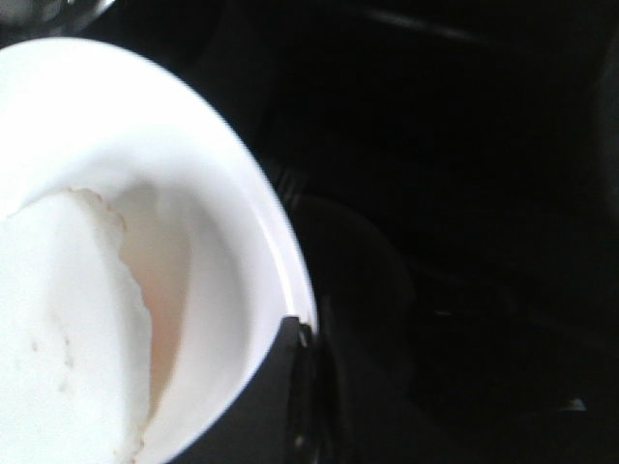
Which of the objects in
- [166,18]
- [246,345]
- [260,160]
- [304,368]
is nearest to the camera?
[304,368]

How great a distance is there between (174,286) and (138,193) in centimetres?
3.0

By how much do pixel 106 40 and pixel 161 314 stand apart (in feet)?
0.721

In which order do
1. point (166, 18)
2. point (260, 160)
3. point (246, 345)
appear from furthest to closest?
point (166, 18)
point (260, 160)
point (246, 345)

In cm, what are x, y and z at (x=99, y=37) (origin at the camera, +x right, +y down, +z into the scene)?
(-12.6, -11.2, 29.2)

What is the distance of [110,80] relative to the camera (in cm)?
13.0

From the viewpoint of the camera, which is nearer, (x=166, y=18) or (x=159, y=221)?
(x=159, y=221)

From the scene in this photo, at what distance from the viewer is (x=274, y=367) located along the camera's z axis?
0.087 m

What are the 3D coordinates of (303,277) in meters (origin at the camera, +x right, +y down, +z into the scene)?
(-0.001, 0.014, 0.117)

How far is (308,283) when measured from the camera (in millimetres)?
117

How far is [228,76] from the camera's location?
26.3 centimetres

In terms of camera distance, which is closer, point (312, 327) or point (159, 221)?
point (312, 327)

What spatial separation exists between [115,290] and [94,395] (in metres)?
0.030

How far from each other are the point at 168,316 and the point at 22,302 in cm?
4.5

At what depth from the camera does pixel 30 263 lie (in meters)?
0.142

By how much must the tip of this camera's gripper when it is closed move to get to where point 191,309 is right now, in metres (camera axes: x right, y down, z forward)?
(-0.035, -0.007, 0.018)

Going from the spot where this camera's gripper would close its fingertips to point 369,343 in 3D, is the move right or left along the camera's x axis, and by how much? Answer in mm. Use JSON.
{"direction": "right", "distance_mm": 25}

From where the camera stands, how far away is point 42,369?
13.9cm

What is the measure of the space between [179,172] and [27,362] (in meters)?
0.072

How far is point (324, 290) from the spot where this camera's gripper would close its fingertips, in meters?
0.109

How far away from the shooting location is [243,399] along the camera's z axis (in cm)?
7.8

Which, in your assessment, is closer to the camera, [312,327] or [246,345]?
[312,327]

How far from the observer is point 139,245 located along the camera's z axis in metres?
0.141

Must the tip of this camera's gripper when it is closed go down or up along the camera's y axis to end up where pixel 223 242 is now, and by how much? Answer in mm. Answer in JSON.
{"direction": "up", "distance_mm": 26}

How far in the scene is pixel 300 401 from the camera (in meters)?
0.077

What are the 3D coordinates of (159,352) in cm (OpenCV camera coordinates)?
(-4.2, 3.8, 13.7)
